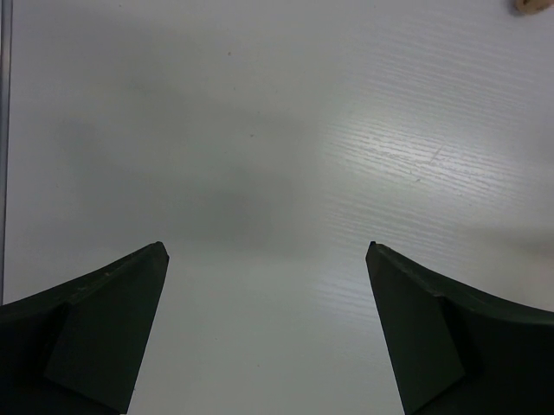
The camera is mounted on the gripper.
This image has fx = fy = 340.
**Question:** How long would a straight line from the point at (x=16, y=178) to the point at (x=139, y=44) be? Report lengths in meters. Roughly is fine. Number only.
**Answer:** 0.13

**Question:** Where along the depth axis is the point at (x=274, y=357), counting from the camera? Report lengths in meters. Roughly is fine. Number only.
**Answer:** 0.27

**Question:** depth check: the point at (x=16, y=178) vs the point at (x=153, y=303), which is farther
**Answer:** point at (x=16, y=178)

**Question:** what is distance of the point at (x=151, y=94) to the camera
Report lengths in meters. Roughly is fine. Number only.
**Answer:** 0.22

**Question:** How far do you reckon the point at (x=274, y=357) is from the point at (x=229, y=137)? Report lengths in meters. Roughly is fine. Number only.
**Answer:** 0.17

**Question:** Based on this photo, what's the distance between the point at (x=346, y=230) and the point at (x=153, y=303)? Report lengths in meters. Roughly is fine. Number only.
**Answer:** 0.15

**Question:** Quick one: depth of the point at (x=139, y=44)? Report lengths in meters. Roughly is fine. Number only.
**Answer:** 0.21

